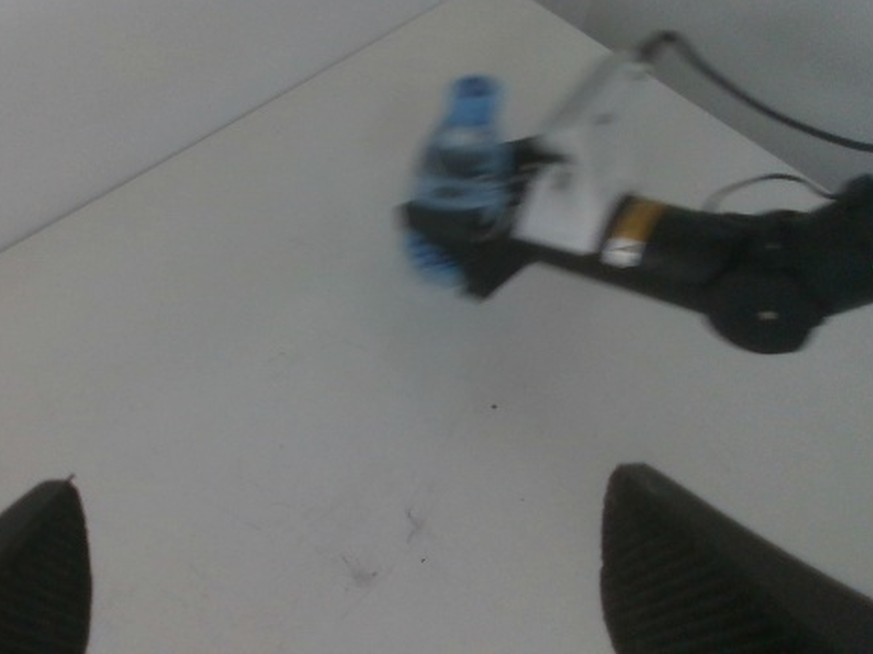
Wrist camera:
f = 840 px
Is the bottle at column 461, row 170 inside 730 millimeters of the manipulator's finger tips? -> Yes
